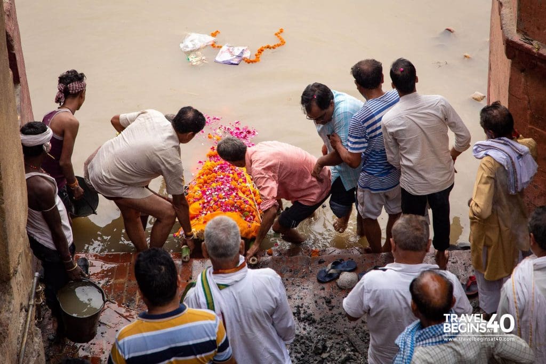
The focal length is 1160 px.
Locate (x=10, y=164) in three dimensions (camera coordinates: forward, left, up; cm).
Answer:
(683, 155, 10)

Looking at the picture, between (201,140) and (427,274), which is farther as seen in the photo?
(201,140)

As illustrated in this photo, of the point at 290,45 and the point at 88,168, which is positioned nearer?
the point at 88,168

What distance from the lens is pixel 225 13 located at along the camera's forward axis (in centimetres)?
2084

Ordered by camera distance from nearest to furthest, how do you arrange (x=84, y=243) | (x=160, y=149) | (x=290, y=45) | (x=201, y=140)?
(x=160, y=149), (x=84, y=243), (x=201, y=140), (x=290, y=45)

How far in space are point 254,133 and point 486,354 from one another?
10571 mm

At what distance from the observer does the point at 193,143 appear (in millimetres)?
15602

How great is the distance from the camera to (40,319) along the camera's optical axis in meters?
8.36

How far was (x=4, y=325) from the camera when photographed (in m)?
6.47

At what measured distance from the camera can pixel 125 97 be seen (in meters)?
17.4

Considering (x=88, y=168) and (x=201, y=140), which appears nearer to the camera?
(x=88, y=168)

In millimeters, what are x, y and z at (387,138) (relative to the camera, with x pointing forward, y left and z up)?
(9344, -923, 351)

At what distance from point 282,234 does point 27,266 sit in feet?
16.3

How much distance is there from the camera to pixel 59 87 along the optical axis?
10.8 m

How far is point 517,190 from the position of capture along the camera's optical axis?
27.0 ft

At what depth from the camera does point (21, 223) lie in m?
7.47

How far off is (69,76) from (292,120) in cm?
617

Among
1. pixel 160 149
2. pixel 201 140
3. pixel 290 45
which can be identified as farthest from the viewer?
pixel 290 45

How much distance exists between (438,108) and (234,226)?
10.3 ft

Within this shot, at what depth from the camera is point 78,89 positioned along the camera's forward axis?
35.7 ft

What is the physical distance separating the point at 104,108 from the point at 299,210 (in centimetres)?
630

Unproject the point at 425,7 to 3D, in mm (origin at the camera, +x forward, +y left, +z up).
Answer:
(20687, -2720, 3120)

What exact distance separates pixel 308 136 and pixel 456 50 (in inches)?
157
